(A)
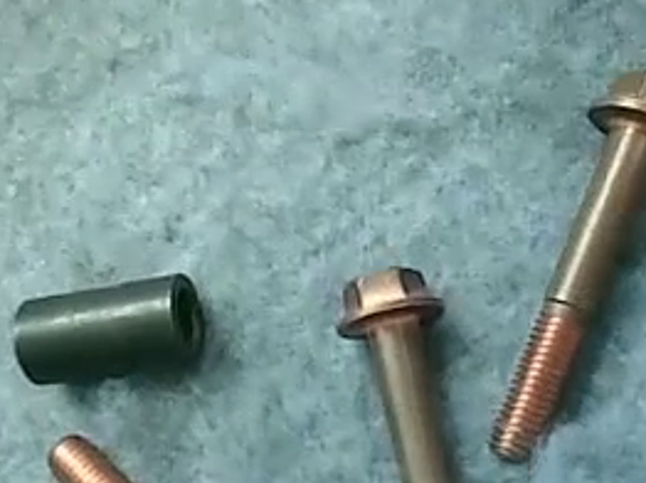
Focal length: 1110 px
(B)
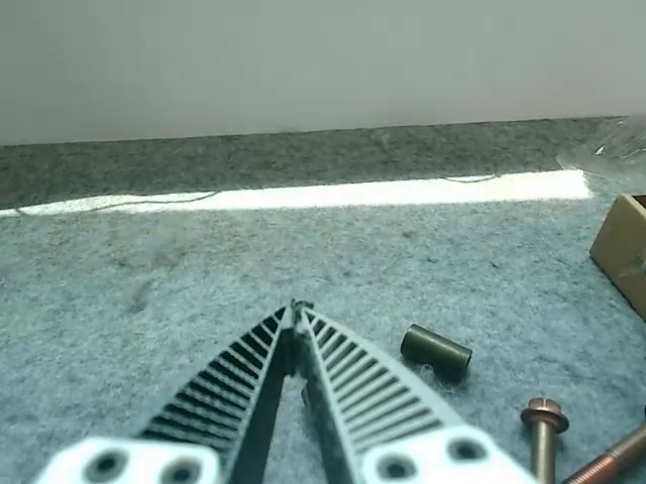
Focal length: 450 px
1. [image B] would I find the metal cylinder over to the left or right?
right
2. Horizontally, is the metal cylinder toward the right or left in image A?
left
